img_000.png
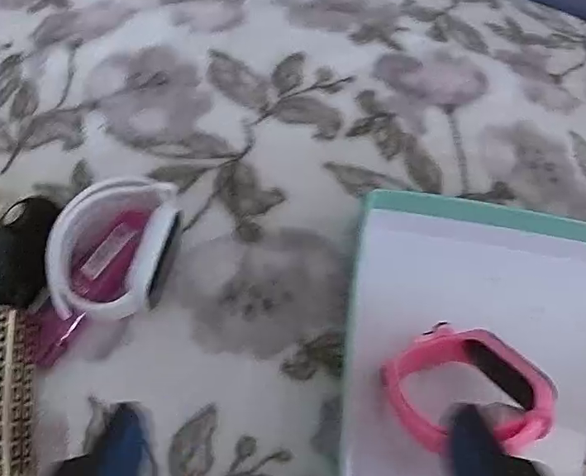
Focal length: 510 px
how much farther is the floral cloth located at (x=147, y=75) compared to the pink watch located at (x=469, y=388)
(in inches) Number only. 2.4
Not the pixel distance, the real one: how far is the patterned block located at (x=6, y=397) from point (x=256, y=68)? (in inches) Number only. 8.1
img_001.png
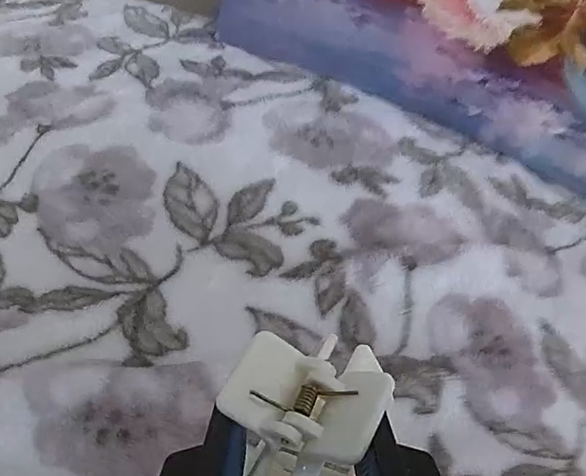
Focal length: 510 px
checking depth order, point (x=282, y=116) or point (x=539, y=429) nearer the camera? point (x=539, y=429)
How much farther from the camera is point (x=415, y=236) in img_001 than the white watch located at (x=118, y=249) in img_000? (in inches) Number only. 2.3
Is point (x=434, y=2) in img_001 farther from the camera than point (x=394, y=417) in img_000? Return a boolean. true
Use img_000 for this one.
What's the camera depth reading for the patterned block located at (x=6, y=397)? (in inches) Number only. 6.1
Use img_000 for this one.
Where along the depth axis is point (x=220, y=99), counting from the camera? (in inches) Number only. 10.0
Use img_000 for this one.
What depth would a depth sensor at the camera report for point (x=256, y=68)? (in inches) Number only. 10.6
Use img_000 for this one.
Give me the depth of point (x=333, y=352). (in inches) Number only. 8.0
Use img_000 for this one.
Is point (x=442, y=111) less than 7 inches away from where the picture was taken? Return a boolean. false
